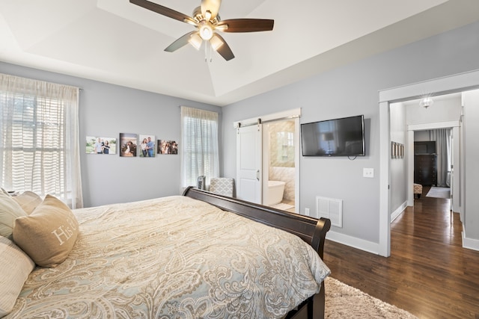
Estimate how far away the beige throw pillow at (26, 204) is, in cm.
156.1
